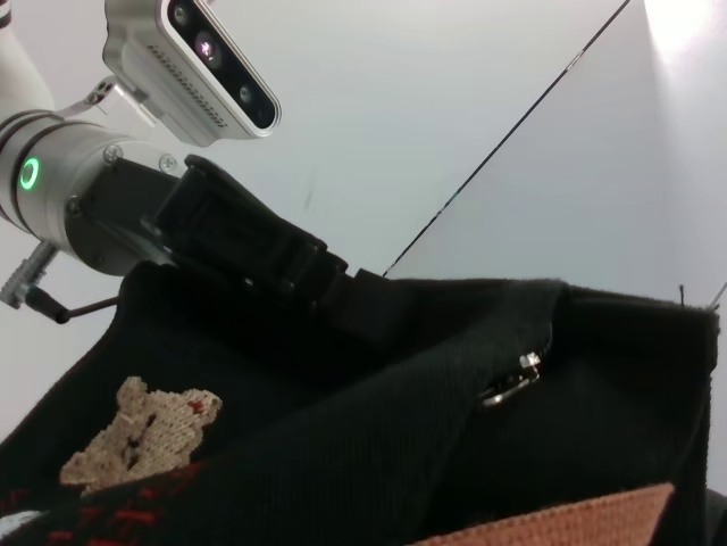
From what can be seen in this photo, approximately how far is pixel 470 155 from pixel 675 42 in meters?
0.32

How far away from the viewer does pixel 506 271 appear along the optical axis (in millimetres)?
777

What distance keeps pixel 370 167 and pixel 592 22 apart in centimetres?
41.7

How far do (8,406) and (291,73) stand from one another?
43.9 cm

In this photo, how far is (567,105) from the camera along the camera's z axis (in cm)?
93.8

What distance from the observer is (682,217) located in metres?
0.72

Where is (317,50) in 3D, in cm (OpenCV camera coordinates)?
(-5.8, -24.2, 74.6)

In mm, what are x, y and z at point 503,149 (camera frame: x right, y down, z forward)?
(179, -169, 931)

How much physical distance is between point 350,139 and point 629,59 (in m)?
0.43

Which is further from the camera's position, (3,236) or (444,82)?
(444,82)

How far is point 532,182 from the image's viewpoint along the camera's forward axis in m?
0.86

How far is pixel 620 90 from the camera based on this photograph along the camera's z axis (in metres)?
0.91

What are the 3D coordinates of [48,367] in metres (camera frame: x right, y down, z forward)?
(-0.320, 0.092, 0.688)

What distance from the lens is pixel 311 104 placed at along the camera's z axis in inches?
29.85

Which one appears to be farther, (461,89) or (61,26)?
(461,89)

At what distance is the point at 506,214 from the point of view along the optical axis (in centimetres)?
84.0

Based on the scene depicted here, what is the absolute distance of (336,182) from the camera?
0.80 metres

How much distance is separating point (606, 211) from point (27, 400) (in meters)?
0.64

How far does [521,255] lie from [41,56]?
520mm

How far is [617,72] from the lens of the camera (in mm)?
940

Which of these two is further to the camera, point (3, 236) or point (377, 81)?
point (377, 81)
